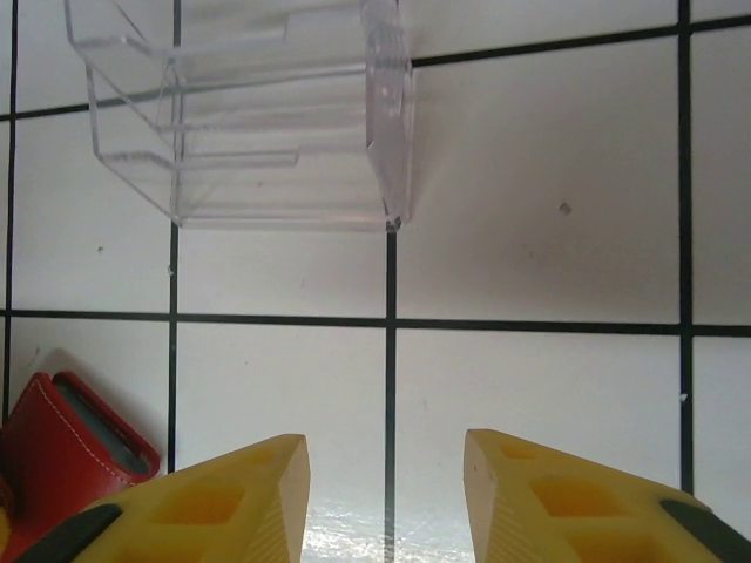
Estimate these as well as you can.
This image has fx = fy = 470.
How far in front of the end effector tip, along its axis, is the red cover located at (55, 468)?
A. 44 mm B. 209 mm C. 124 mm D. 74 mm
D
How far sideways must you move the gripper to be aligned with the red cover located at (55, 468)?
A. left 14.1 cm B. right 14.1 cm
A
